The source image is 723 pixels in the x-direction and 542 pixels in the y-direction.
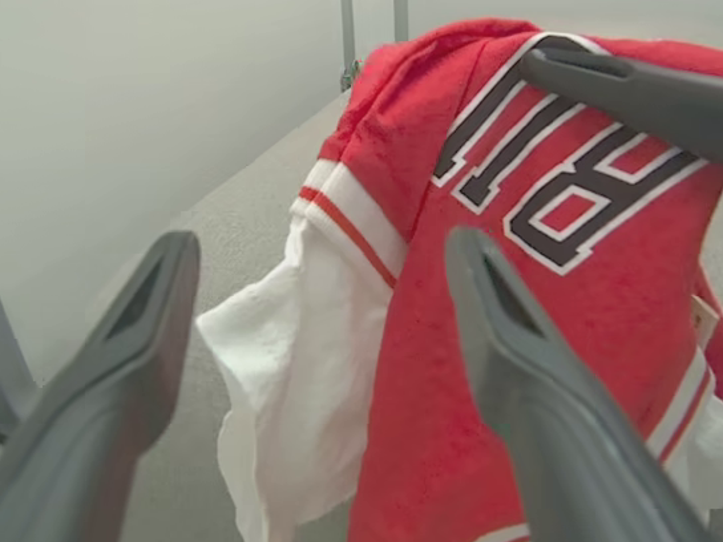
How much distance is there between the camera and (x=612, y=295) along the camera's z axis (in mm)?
177

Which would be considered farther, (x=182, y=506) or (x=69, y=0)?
(x=69, y=0)

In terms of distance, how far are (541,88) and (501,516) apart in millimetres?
127

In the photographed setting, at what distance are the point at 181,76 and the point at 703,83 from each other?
894mm

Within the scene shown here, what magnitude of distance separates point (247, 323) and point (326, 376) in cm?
3.7

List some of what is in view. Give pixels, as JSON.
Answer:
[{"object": "jersey", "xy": [538, 275]}]

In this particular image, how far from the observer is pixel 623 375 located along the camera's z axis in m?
0.184

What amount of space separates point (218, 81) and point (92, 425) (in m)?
1.043

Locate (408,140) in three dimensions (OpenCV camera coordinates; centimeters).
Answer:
(1.3, -3.7, 18.1)

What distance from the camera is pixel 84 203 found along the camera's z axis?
0.793 metres

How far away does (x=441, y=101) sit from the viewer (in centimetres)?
18.1

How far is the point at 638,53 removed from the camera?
0.549 feet

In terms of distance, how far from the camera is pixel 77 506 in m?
0.066

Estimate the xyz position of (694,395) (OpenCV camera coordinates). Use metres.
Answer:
(0.099, 0.037, 0.199)

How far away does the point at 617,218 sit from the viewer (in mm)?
173

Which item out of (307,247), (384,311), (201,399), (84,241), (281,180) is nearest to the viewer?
(307,247)

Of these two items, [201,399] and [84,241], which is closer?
[201,399]

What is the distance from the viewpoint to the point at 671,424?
0.199 meters
